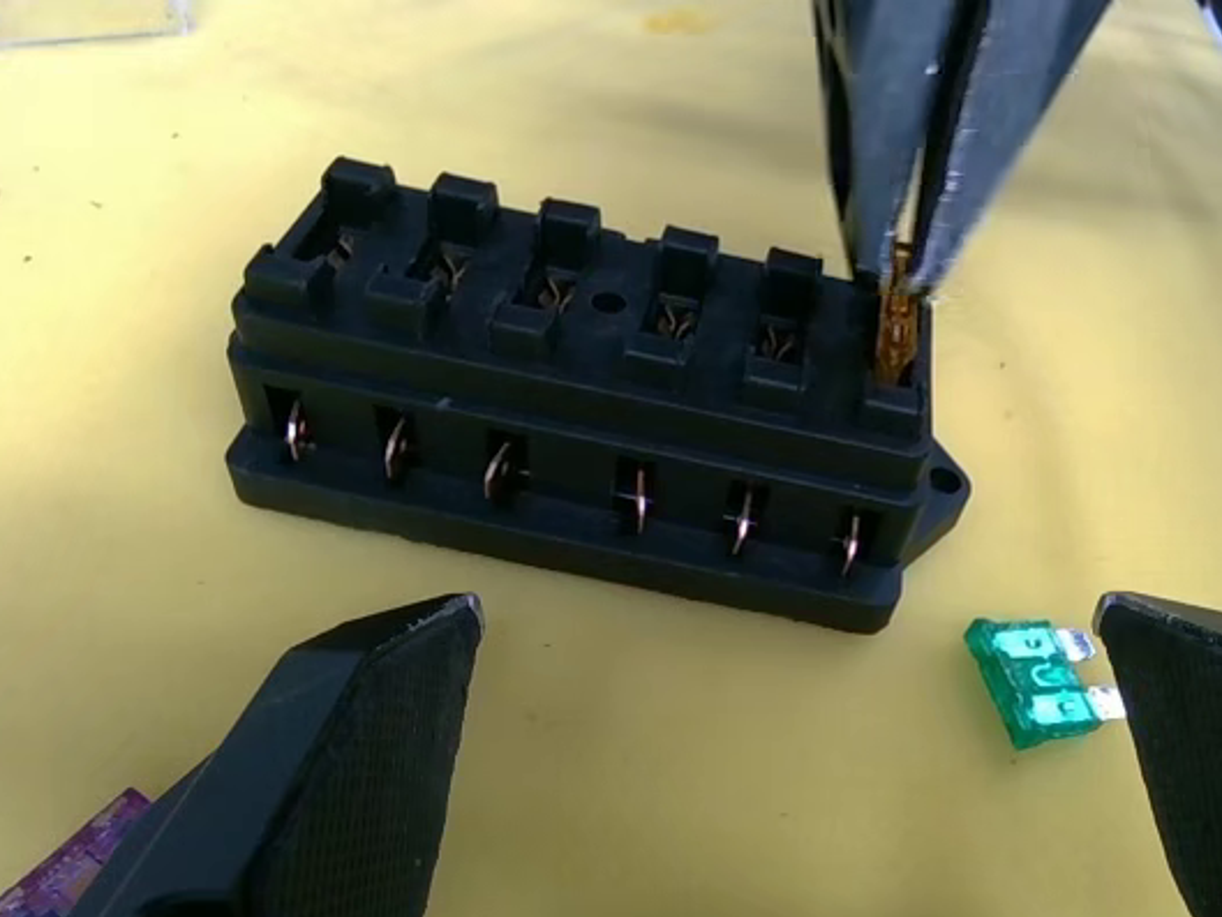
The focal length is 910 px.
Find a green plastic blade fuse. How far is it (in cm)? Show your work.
Location: (1024, 657)
Edge pixels: (1021, 622), (1073, 735)
Apparent span = √((1073 − 1021)² + (735 − 622)²) = 124 px
Real span ≈ 1.6 cm
Distance from the camera = focal length × real span / apparent span = 910 × 1.6 / 124 = 11.7 cm
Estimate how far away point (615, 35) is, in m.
0.231
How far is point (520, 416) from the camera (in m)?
0.117
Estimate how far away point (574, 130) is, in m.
0.198
